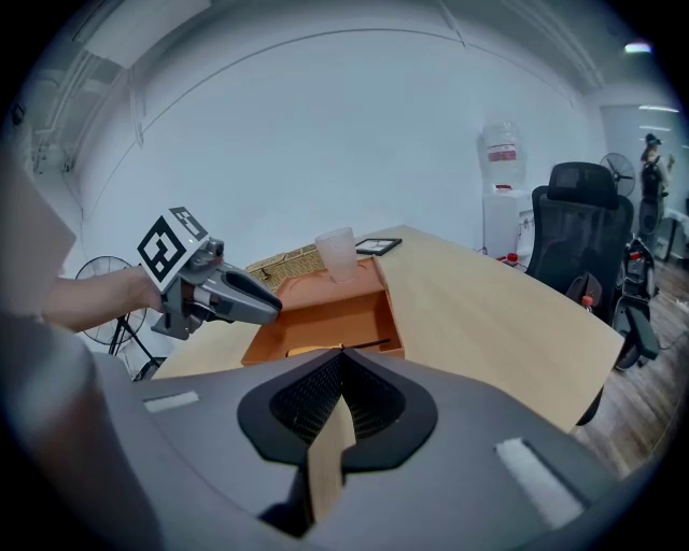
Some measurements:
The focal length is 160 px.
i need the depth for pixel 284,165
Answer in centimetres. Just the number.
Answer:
76.4
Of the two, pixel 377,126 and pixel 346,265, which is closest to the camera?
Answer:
pixel 346,265
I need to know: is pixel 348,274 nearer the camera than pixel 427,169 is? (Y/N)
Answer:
Y
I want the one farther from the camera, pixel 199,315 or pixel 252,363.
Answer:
pixel 252,363
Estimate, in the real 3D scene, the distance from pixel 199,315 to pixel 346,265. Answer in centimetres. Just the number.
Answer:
25.0
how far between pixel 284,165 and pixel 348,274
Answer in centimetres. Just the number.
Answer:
80.4
